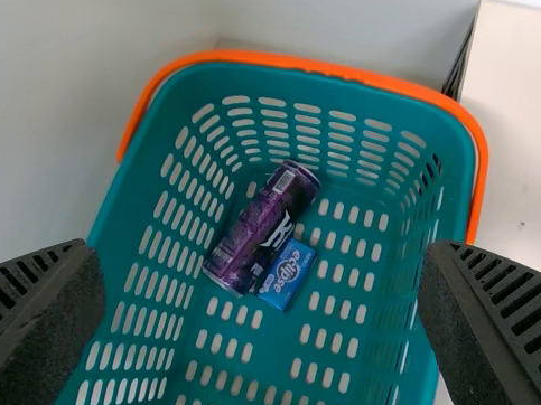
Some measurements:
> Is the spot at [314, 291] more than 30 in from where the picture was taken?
no
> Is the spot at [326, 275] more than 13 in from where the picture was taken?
yes
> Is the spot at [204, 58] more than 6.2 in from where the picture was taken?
yes
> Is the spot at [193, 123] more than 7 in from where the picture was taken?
yes
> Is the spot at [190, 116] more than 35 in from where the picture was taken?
no
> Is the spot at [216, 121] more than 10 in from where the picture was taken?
yes
